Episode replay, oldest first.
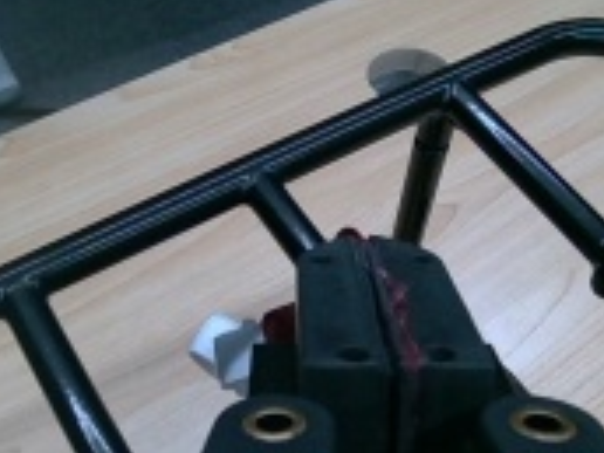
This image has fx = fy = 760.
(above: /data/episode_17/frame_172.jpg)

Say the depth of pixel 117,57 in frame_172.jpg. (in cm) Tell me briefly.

About 143.2 cm.

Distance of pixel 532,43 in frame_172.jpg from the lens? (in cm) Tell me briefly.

15.8 cm, roughly.

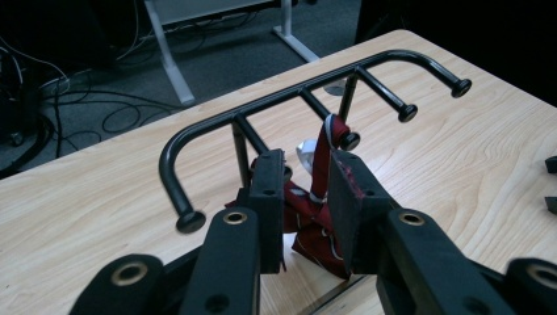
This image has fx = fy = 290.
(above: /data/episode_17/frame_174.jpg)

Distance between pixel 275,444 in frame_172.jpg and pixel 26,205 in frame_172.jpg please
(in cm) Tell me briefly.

Somewhere around 33.8 cm.

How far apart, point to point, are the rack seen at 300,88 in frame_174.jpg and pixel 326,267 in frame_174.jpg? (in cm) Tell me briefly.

roughly 17.8 cm

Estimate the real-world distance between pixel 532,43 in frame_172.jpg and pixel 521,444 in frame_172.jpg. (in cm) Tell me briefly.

Roughly 11.1 cm in a straight line.

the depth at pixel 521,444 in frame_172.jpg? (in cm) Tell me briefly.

6.7 cm, roughly.

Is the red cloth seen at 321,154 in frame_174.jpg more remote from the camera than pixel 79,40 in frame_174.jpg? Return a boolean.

False

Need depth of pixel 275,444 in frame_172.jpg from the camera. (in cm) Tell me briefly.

About 6.7 cm.

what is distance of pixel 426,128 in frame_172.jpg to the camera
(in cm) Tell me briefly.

15.8 cm or so.

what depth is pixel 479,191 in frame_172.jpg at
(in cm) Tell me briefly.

Depth: 38.7 cm.

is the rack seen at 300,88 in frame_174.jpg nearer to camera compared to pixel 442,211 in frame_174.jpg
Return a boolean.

True

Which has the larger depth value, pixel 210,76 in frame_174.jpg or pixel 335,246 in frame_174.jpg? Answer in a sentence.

Pixel 210,76 in frame_174.jpg is further.

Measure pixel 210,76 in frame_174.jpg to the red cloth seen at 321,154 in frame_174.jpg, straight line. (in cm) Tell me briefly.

~151.3 cm

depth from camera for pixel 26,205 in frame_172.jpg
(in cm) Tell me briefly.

Roughly 37.6 cm from the viewpoint.

